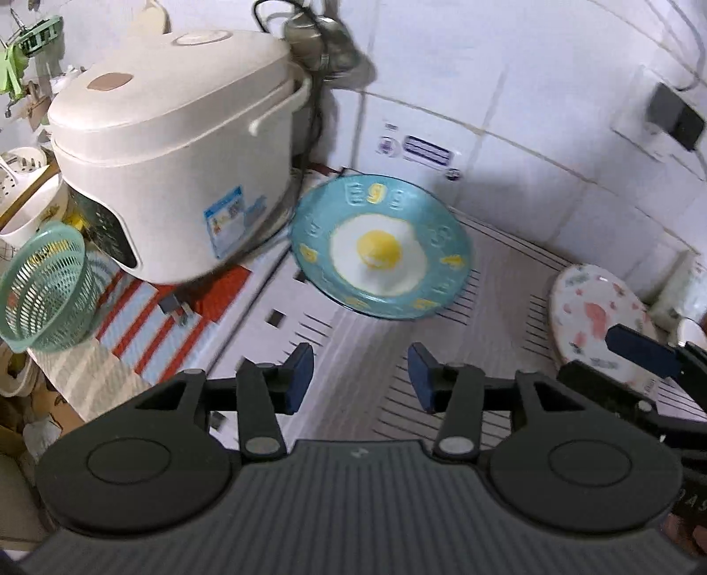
**Question:** delta depth the pink rabbit located at (597, 314) vs the spot at (456, 24), in meters? Leave out the unit.
**Answer:** 0.072

**Question:** How far back from the lens is the spot at (151, 117), in meters? Leave out the unit.
**Answer:** 0.170

**Question:** For this image, determine the depth of the cream rice cooker located at (172, 146). [meters] Leave out the unit.
**Answer:** 0.195

**Question:** What depth does the camera see the spot at (411, 34) at, in meters? Leave out the unit.
**Answer:** 0.287

**Question:** What's the z-distance of the spot at (463, 488) from the camera, in meters? Leave out the unit.
**Answer:** 0.048

**Question:** Say the depth of the spot at (568, 30). [meters] Leave out the unit.
**Answer:** 0.208

